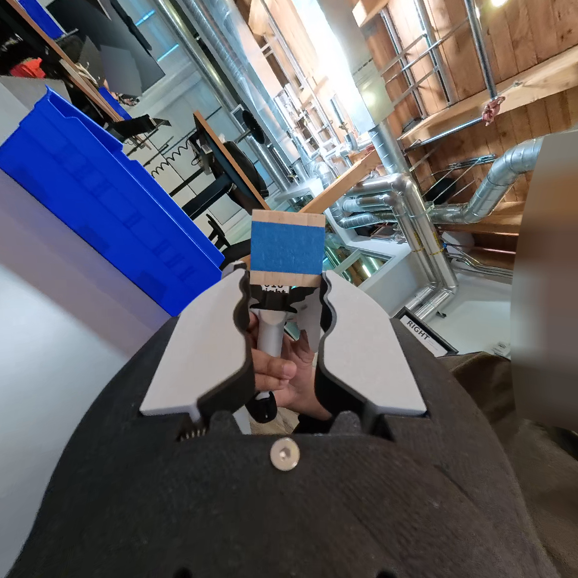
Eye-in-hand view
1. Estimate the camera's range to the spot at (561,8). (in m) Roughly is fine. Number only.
1.60
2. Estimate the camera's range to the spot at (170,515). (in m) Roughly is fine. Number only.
0.04
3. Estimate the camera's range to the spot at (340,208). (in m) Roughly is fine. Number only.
4.29
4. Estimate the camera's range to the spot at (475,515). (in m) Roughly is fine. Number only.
0.04
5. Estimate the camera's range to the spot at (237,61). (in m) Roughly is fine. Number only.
4.28
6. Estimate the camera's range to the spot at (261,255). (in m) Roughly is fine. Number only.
0.13
